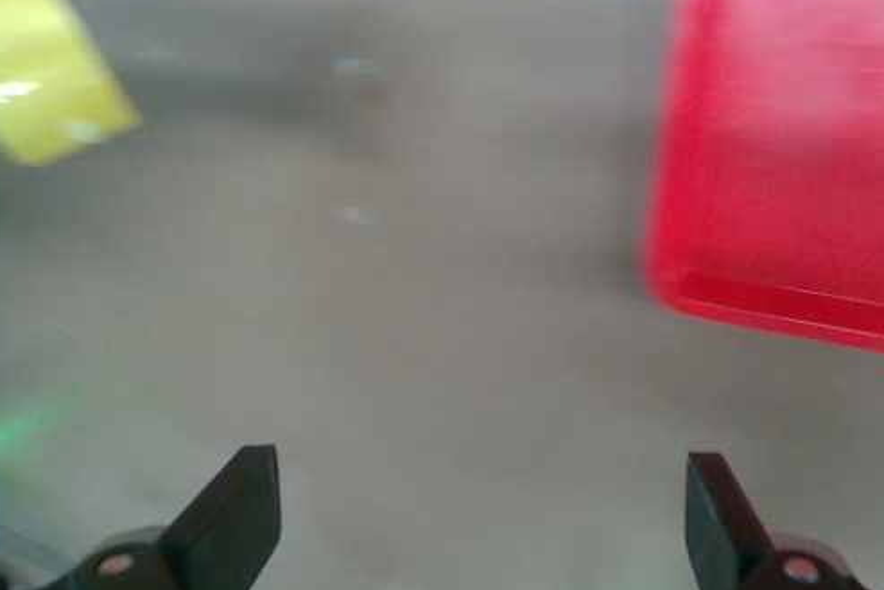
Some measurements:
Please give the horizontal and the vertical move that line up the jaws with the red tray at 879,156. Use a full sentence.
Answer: The in-plane displacement between the gripper axis and the red tray at 879,156 amounts to 25.1 centimetres right and 6.1 centimetres up.
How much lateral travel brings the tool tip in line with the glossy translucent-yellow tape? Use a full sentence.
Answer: Measured left/right from the fingertips, the glossy translucent-yellow tape sits 19.9 centimetres left.
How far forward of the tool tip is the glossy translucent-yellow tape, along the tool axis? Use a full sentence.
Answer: For the fingertips to be even with the glossy translucent-yellow tape, the arm must advance 14.2 centimetres.
